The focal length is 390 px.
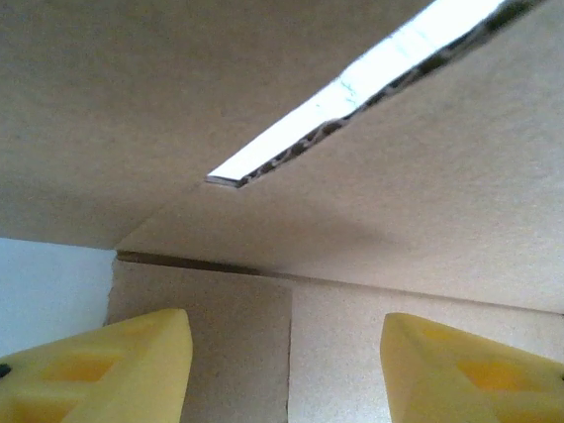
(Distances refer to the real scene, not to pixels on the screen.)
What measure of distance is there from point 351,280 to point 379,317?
2.1 centimetres

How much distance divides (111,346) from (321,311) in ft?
0.239

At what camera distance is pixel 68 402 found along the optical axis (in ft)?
0.191

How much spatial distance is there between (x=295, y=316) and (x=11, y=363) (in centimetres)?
7.7

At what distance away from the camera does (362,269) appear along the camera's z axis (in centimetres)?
11.8

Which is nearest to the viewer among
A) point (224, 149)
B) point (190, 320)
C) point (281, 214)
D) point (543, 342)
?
point (224, 149)

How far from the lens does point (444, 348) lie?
2.86 inches

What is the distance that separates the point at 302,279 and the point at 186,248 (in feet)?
0.145

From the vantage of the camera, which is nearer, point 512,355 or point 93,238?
point 512,355

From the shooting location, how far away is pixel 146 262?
0.345 ft

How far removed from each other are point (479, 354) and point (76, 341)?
2.98 inches

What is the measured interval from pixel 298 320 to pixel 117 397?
0.072 m

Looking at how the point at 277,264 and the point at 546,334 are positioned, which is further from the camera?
the point at 546,334

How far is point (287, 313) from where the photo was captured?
0.398 ft

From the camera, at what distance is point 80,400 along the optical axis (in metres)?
0.057

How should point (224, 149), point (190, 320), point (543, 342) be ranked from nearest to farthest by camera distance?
point (224, 149)
point (190, 320)
point (543, 342)

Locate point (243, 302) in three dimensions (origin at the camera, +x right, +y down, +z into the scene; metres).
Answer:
(-0.011, 0.027, 0.114)

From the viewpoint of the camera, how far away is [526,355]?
70 mm

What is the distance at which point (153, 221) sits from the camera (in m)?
0.080

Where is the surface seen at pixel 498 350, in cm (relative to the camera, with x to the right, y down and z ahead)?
(4.0, 2.6, 7.2)

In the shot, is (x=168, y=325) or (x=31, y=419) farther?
(x=168, y=325)

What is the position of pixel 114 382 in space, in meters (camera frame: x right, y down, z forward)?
(-0.027, 0.027, 0.061)

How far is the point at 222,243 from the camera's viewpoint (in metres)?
0.094
